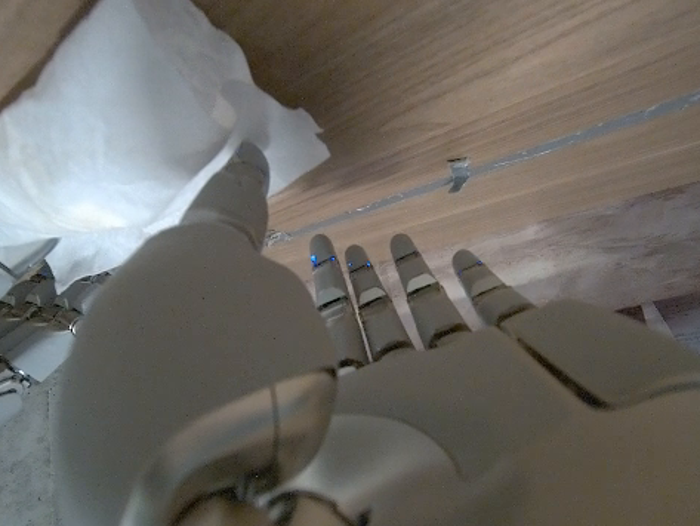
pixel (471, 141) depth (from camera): 201 mm
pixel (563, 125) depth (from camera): 202 mm
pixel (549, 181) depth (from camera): 301 mm
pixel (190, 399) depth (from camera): 41 mm
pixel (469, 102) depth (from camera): 161 mm
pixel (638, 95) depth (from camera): 186 mm
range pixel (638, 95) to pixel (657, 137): 91 mm
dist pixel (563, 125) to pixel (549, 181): 112 mm
